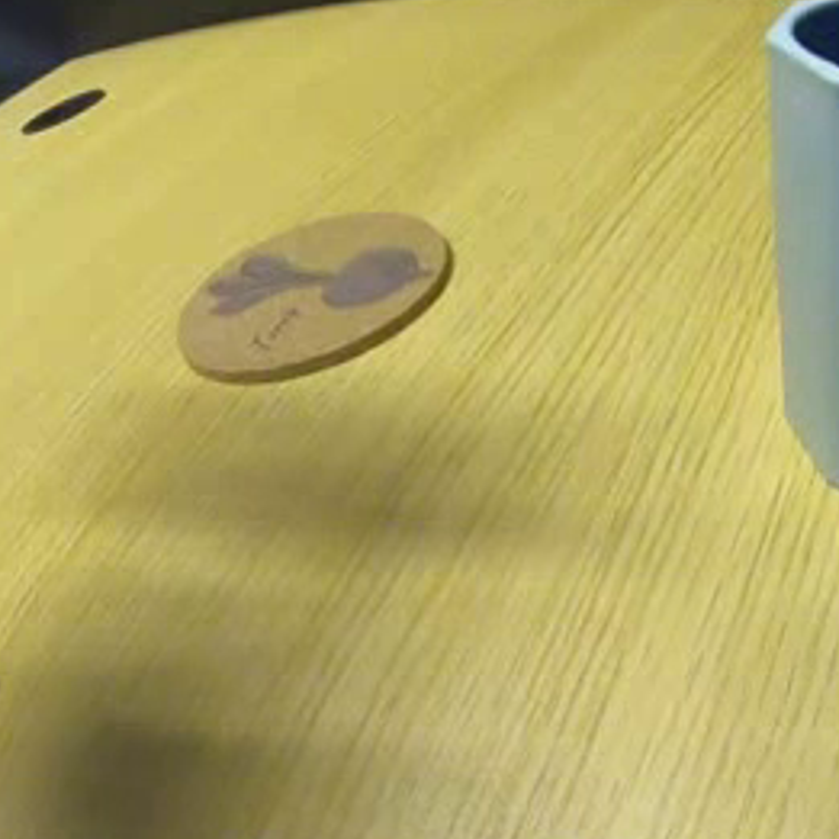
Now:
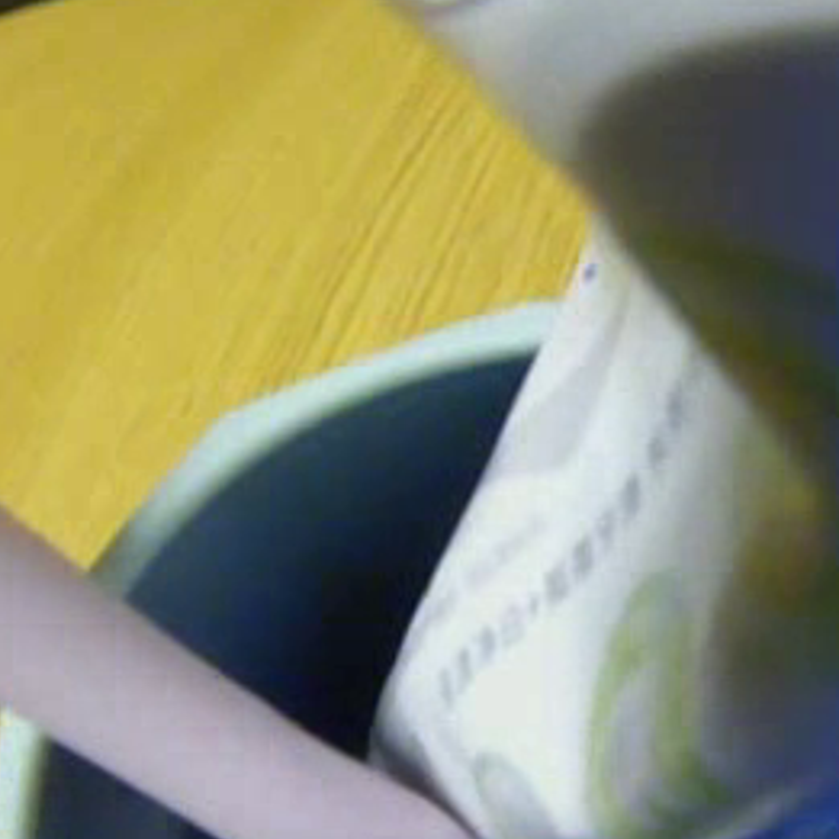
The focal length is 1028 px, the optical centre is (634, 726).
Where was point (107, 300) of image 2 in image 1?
[506, 130]
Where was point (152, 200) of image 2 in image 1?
[531, 92]
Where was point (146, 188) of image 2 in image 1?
[524, 86]
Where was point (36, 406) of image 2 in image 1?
[454, 170]
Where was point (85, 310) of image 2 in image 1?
[488, 133]
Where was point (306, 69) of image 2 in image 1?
[633, 43]
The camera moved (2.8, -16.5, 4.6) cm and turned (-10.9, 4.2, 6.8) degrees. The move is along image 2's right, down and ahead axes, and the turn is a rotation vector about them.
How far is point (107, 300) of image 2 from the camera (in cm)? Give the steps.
Match in image 1: (506, 130)
Lens distortion: too large to triangulate
Depth by eye ≈ 19.9 cm
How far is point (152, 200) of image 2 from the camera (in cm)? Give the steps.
Match in image 1: (531, 92)
Lens distortion: too large to triangulate
Depth by eye ≈ 21.0 cm
